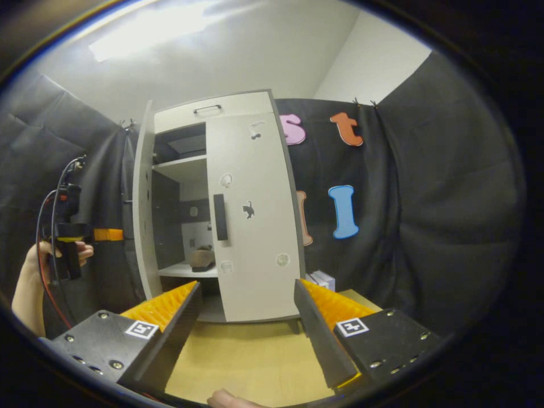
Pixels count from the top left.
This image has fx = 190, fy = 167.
Q1. Tell me: pixel x=272, y=241 or pixel x=110, y=165, which is nearer the camera?
Options: pixel x=272, y=241 | pixel x=110, y=165
A1. pixel x=272, y=241

Q2. Tell me: the shoe cabinet at x=217, y=209 or pixel x=188, y=183, which is nearer the camera?
Options: the shoe cabinet at x=217, y=209 | pixel x=188, y=183
A2. the shoe cabinet at x=217, y=209

Q3. If you measured straight from pixel x=256, y=287 to the shoe cabinet at x=217, y=209 with a ruler, what would you get?
Options: 0.284 m | 0.437 m
A3. 0.284 m

Q4. How far back from the lens is pixel x=214, y=321?
Options: 1.060 m | 0.503 m
A4. 0.503 m

Q5. How far away does pixel x=256, y=287 sit from the point where this was shot?
Options: 1.023 m | 0.480 m | 2.177 m | 0.226 m
A5. 0.480 m

Q6. Is it more than 0.8 m from the camera to pixel x=260, y=291?
Options: No | Yes
A6. No

Q7. how far away is pixel x=282, y=202 from the camera in this shot
Options: 0.544 m | 0.289 m
A7. 0.544 m

Q8. What distance separates pixel x=110, y=165 from pixel x=214, y=321?
Options: 0.497 m | 0.118 m | 0.242 m | 1.018 m
A8. 1.018 m

